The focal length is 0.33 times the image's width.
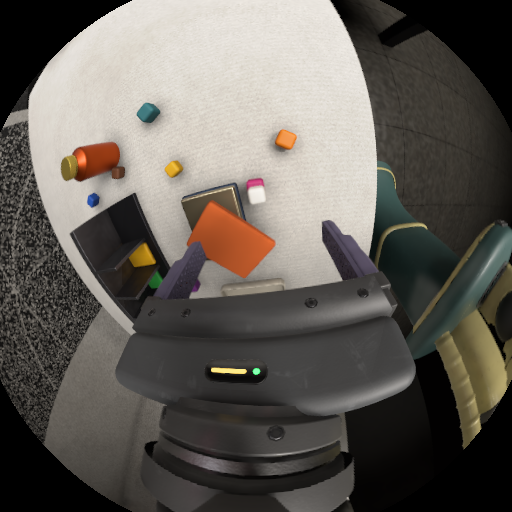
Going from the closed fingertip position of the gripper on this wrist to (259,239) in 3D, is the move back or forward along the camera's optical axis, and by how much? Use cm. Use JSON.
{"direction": "forward", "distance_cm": 14.5}

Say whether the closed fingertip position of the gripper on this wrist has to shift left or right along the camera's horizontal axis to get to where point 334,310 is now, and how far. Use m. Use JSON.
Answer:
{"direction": "right", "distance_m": 0.023}

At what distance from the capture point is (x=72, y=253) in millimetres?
411

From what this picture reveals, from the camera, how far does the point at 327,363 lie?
1.48 inches

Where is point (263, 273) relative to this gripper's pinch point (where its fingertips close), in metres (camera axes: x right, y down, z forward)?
(0.014, 0.055, 0.250)

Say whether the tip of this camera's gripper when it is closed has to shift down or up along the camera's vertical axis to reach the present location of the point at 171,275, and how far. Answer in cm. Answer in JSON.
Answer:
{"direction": "down", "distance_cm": 2.8}

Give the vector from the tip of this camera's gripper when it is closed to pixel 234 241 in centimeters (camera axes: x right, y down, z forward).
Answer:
(-4.2, -1.2, 15.0)

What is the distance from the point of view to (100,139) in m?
0.21

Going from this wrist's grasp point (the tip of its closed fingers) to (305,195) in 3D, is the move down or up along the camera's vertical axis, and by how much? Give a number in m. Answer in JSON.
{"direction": "up", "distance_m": 0.097}

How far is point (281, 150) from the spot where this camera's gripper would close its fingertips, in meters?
0.19

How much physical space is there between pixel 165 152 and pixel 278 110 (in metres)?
0.22

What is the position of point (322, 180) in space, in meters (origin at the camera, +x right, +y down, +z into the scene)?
(0.120, -0.137, 0.274)

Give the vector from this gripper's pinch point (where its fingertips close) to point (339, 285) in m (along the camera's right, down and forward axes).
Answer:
(0.029, 0.026, -0.091)

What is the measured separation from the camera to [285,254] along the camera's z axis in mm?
369

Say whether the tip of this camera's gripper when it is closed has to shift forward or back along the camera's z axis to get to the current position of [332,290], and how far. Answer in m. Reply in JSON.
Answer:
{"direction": "back", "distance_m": 0.092}

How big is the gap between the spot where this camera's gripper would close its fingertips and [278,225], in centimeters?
18.9

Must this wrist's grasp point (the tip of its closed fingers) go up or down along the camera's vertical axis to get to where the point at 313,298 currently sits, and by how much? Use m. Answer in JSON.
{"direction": "down", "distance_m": 0.030}

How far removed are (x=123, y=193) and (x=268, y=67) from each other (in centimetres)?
39.0

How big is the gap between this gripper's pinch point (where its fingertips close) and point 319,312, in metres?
0.11

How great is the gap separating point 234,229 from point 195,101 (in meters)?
0.25
